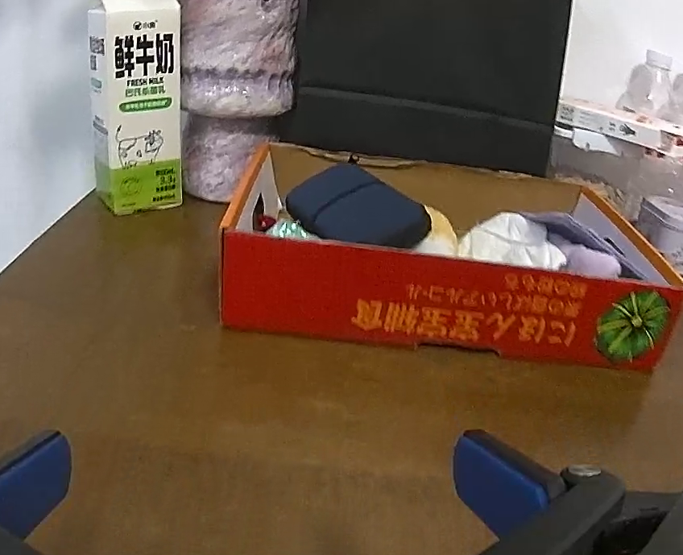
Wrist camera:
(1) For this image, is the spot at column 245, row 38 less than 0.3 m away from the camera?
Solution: no
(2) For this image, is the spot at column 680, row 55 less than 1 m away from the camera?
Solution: yes
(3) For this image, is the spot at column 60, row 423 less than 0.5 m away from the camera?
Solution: yes
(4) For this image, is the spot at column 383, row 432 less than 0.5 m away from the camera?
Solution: yes
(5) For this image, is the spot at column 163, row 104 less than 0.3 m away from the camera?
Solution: no
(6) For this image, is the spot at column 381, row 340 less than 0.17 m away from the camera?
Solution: no
